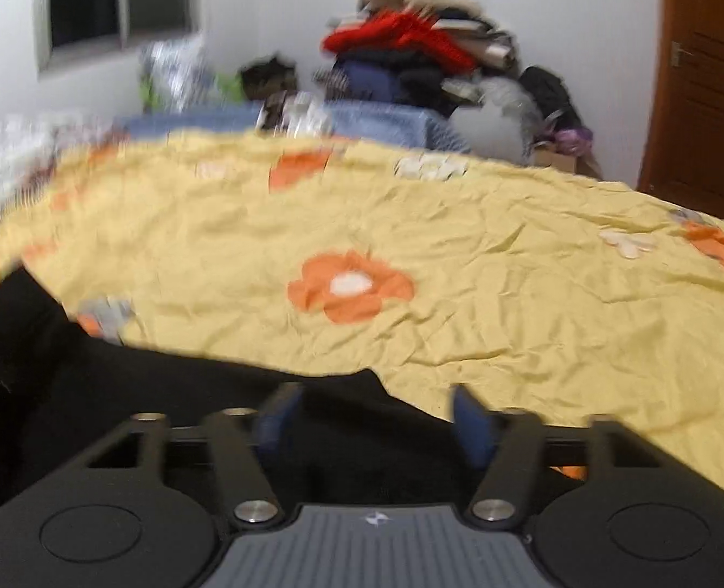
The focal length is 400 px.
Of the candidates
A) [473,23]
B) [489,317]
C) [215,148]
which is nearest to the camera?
[489,317]

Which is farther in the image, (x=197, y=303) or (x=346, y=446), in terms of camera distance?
(x=197, y=303)

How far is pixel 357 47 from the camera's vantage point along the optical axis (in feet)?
5.57

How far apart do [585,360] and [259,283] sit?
0.826ft

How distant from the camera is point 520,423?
0.09m

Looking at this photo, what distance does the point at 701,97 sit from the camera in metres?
1.43

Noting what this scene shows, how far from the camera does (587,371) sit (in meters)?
0.22

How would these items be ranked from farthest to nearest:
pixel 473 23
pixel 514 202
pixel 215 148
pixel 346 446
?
1. pixel 473 23
2. pixel 215 148
3. pixel 514 202
4. pixel 346 446

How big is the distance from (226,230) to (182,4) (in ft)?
9.22

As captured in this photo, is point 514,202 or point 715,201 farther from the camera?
point 715,201

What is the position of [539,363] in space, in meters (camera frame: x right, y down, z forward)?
(0.111, 0.044, 0.233)

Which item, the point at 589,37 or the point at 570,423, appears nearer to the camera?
the point at 570,423

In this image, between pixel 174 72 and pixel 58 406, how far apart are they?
2426 mm

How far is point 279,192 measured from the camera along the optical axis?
49.9cm

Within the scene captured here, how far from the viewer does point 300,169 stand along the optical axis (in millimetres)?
576

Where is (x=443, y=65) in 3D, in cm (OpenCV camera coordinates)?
(36.9, -106.4, 164.7)

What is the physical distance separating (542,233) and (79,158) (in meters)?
0.97

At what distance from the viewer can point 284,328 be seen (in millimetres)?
277

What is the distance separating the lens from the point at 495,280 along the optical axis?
0.31 m

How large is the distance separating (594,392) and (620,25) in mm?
2384

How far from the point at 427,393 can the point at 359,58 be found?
186.7cm

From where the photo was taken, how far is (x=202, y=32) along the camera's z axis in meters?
2.28

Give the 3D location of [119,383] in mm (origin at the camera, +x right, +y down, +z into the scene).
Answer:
(-152, 55, 216)
